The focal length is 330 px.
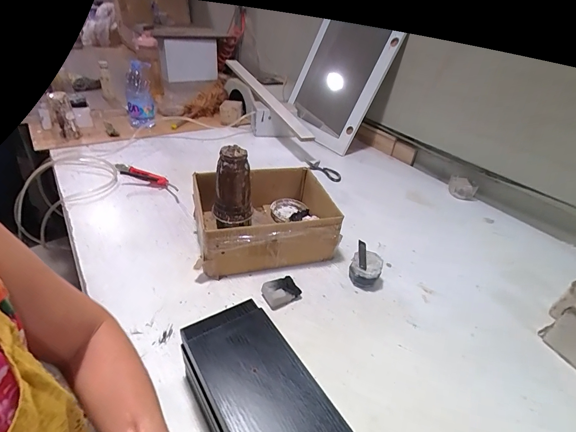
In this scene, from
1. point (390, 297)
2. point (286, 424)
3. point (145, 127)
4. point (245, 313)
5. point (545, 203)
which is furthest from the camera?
point (145, 127)

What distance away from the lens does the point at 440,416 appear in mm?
511

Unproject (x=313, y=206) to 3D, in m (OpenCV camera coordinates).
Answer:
(0.071, -0.027, 0.922)

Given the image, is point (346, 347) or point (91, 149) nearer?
point (346, 347)

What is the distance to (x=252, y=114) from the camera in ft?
5.513

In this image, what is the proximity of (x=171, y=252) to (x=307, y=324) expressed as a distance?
380 millimetres

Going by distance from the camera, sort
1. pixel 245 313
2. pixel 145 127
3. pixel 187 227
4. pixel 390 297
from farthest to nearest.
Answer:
pixel 145 127
pixel 187 227
pixel 390 297
pixel 245 313

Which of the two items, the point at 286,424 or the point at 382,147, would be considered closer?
the point at 286,424

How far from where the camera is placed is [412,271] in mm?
801

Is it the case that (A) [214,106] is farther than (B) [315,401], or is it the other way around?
(A) [214,106]

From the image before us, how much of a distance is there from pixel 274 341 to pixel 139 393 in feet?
0.589

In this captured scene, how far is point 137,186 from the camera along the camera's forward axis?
1.039m

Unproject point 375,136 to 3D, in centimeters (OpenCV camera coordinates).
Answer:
(44.6, -40.3, 166.6)

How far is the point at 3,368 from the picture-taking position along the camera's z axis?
0.209 m

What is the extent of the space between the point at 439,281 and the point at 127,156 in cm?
117.3

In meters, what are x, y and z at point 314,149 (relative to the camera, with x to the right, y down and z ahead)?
(0.126, -0.321, 1.570)

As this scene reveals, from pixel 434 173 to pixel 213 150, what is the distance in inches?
37.98

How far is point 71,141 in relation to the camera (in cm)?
131.0

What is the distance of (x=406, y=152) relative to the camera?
1525mm

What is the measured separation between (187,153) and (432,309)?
1.093 meters

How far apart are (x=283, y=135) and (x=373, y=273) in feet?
3.148

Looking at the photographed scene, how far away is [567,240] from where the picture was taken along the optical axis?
3.773ft

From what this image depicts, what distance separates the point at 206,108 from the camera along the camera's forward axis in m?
1.777
